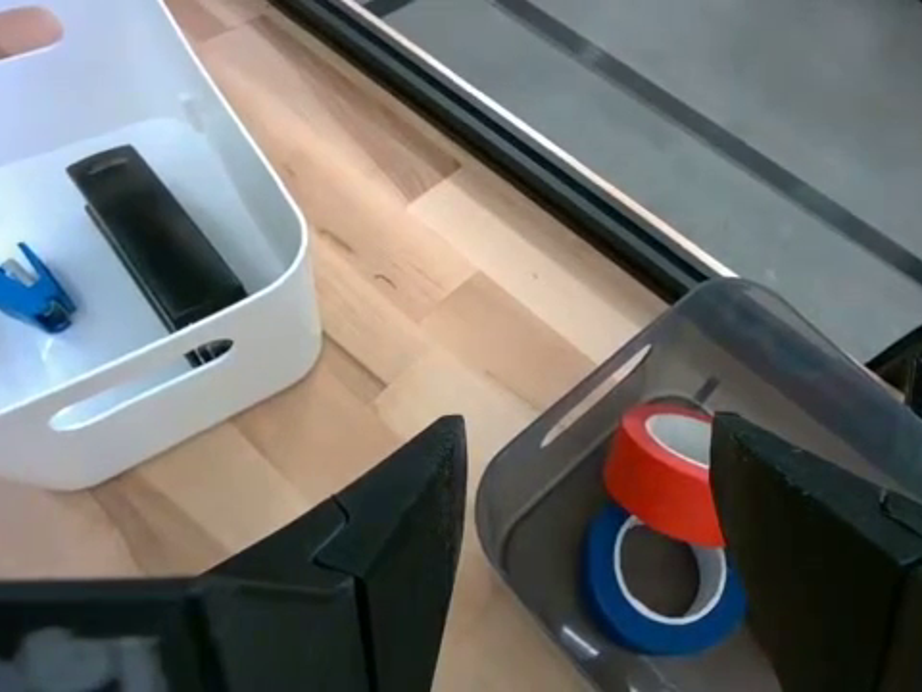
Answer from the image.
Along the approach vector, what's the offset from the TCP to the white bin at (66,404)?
approximately 7.3 cm

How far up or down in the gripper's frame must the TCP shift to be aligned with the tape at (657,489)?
down by 6.7 cm

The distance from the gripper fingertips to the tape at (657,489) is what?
approximately 11.6 cm

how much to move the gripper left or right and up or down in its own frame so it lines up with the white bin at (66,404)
left by 15.5 cm / down by 2.7 cm

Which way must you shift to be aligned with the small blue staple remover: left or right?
left

